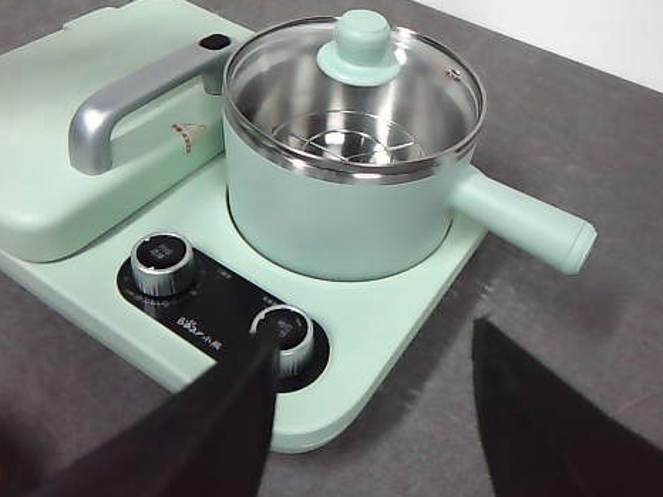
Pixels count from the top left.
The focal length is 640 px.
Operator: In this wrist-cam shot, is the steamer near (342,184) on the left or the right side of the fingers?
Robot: Left.
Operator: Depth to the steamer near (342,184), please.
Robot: 33.4 cm.
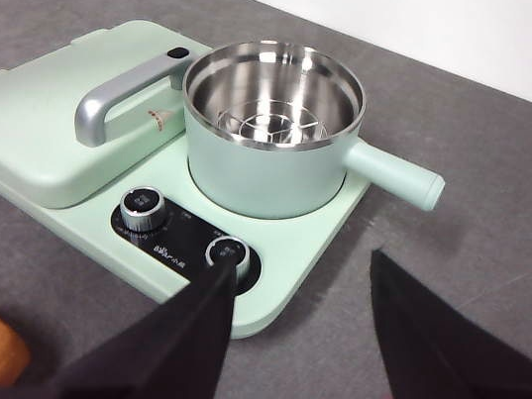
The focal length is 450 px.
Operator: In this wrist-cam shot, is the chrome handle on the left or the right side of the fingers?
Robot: Left.
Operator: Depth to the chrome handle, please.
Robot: 36.7 cm.
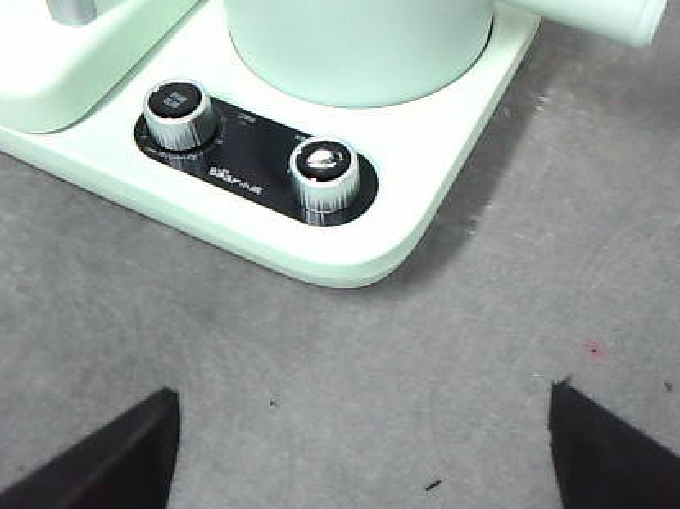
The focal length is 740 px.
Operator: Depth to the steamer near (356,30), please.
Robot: 35.1 cm.
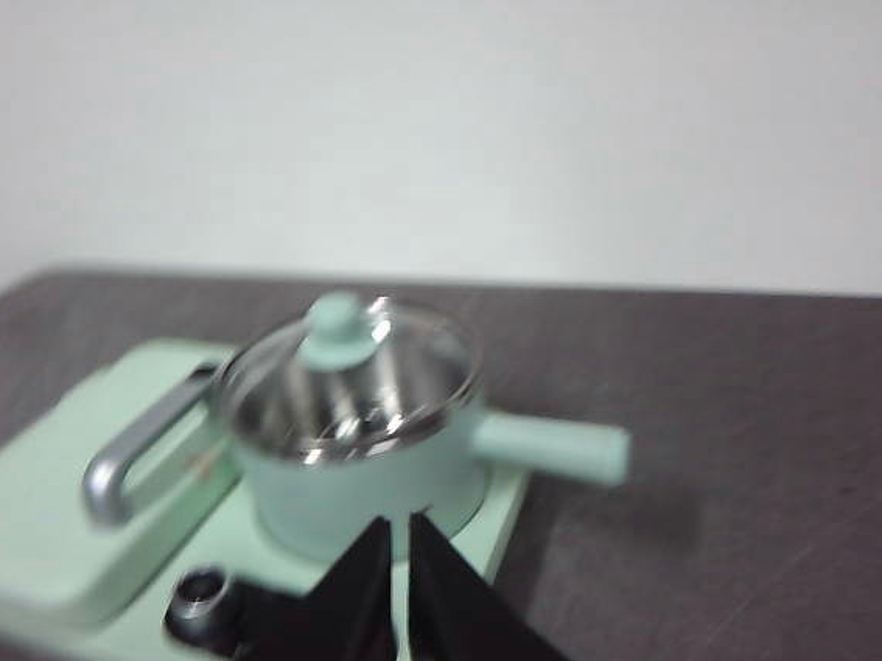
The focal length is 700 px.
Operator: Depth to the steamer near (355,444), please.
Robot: 35.3 cm.
